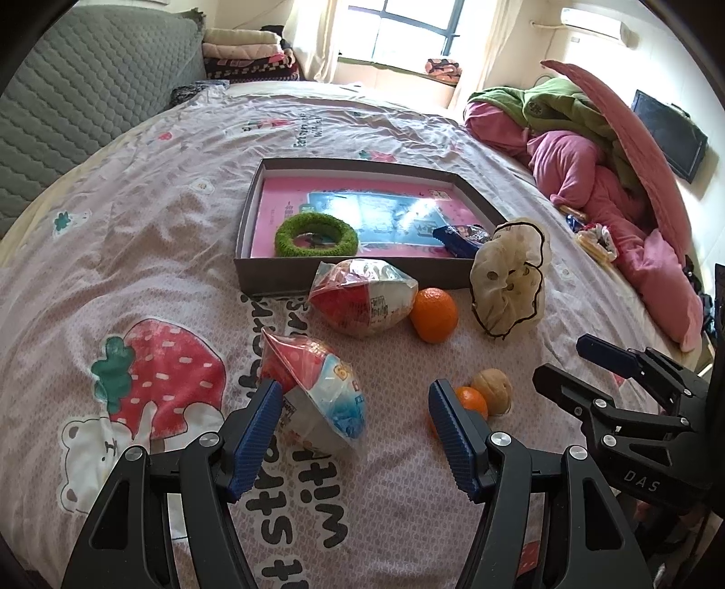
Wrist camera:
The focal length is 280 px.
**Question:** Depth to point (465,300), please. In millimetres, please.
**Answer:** Estimated at 244 millimetres.

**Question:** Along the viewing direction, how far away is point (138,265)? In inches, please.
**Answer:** 8.3 inches or so.

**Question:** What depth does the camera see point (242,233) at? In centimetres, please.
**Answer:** I'd say 22.0 centimetres.

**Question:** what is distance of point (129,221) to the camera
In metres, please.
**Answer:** The depth is 0.232 metres.

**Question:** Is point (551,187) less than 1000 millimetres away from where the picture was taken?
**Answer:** yes

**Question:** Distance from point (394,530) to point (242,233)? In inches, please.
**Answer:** That's roughly 9.7 inches.

